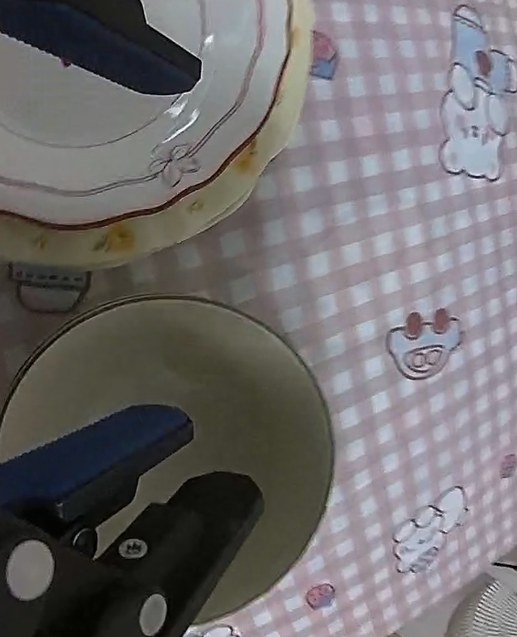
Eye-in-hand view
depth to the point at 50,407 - 6 inches
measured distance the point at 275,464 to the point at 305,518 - 1 inch
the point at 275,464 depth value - 8 inches
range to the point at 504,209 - 14 inches
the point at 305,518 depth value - 8 inches
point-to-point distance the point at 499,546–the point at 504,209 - 13 inches
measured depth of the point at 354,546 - 13 inches
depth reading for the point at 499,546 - 16 inches
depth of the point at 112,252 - 8 inches
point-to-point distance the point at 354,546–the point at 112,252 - 10 inches
